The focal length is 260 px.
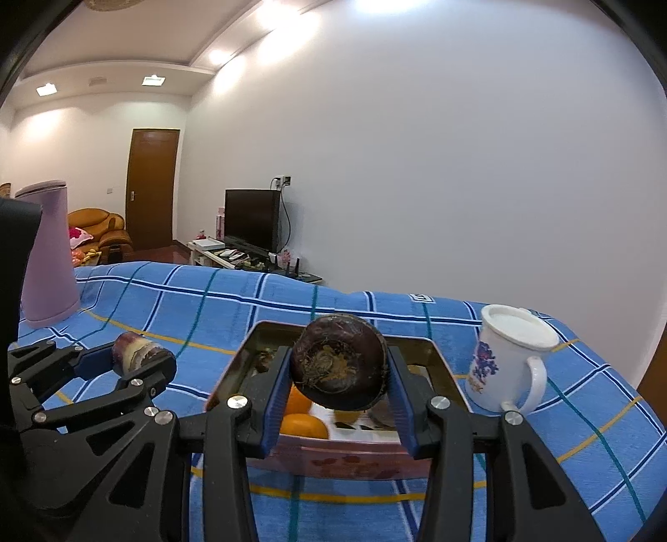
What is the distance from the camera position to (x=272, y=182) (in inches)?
69.90

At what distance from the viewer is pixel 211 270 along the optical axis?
36.4 cm

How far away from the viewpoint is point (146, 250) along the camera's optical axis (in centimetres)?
343.1

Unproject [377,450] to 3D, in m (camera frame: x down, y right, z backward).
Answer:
(0.104, 0.026, -0.139)

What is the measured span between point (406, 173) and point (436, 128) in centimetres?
29.9

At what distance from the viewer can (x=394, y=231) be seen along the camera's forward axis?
4.294 ft

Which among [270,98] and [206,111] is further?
[206,111]

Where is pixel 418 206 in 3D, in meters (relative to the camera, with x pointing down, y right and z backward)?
(-0.408, 0.413, -1.199)

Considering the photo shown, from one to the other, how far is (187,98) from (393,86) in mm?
4157

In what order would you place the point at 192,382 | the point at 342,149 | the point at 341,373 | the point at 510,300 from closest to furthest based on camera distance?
the point at 341,373, the point at 192,382, the point at 510,300, the point at 342,149

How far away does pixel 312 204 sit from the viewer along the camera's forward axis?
5.388 feet

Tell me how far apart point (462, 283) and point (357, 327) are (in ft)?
3.858

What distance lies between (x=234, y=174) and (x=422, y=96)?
1.896 m

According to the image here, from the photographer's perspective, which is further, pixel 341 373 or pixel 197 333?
pixel 197 333

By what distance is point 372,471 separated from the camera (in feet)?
0.482

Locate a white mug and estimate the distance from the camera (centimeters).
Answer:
(507,359), 20.1 centimeters

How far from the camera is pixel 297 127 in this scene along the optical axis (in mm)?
1622

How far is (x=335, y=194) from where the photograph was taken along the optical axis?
151.1cm
